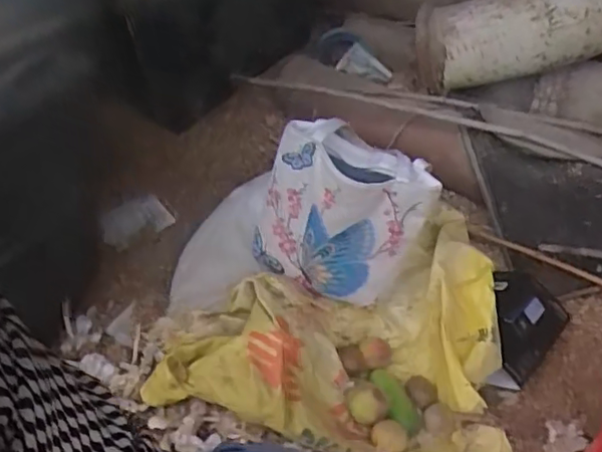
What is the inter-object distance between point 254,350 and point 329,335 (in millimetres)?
185

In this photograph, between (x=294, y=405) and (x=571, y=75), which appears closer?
(x=294, y=405)

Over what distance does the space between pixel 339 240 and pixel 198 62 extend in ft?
1.504

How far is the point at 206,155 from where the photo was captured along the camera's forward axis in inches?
46.90

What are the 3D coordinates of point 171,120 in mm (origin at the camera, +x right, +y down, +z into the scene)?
(-249, -203, 1197)

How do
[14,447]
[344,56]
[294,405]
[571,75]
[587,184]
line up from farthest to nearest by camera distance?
[571,75]
[344,56]
[587,184]
[294,405]
[14,447]

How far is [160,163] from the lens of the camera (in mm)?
1184

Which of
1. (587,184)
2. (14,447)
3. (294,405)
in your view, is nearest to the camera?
(14,447)

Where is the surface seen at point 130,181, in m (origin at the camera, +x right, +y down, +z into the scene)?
(-0.307, -0.080, 1.126)

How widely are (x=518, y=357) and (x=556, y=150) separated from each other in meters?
0.383

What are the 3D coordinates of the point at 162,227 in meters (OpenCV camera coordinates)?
(-0.249, 0.003, 1.117)

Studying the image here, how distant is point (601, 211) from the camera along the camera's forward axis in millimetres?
1153

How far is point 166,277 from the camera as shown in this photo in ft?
3.308

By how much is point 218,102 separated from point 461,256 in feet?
1.766

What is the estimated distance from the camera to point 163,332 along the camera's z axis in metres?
0.883

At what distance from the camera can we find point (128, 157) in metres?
1.150

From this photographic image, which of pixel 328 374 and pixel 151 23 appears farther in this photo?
pixel 151 23

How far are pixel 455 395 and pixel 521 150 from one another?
0.520 metres

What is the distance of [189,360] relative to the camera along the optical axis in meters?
0.826

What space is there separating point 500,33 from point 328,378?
0.784m

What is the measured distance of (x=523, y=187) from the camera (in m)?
1.210

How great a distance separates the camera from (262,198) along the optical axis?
0.938 meters
